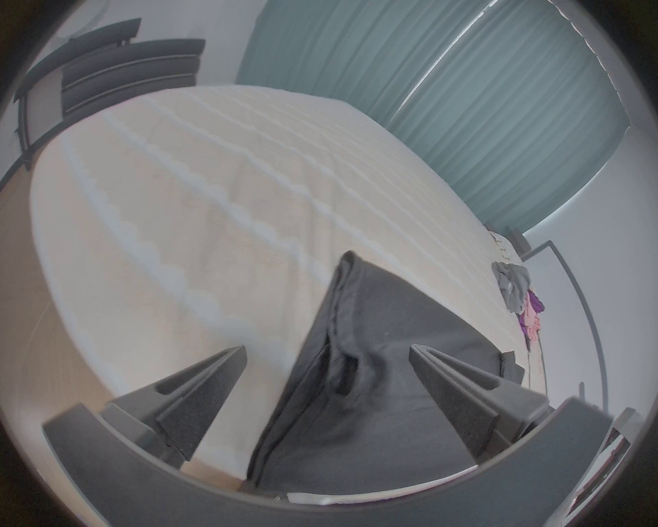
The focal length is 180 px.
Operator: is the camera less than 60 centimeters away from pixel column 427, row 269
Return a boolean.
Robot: True
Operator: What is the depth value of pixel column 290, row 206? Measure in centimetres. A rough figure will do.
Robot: I'd estimate 18 centimeters.
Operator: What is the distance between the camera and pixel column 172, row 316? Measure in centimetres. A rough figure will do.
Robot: Somewhere near 9 centimeters.
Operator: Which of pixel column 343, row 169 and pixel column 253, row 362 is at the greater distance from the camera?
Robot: Pixel column 343, row 169 is more distant.
